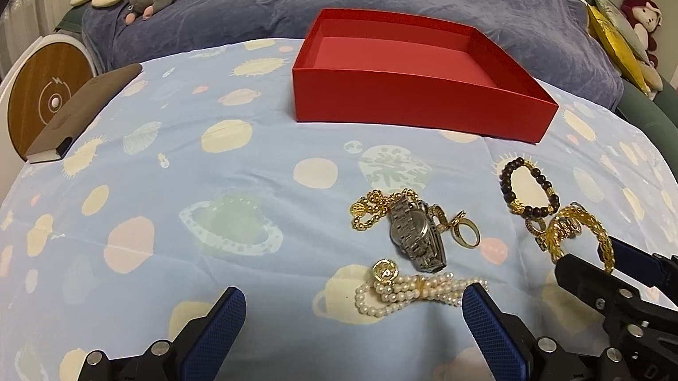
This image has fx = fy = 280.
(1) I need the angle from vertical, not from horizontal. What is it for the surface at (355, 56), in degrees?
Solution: Roughly 89 degrees.
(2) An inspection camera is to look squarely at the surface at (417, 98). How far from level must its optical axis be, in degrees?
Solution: Roughly 1 degree.
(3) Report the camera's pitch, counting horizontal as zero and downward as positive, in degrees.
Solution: Roughly 49 degrees.
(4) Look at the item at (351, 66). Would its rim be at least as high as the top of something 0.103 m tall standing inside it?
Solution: No.
